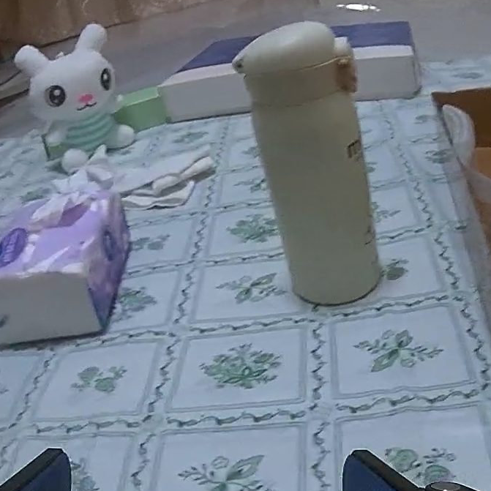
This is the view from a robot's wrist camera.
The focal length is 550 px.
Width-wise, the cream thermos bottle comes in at 0.061 meters.
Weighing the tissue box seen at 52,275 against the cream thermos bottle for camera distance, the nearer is the cream thermos bottle.
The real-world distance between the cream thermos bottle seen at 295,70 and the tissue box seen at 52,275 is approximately 0.212 meters.
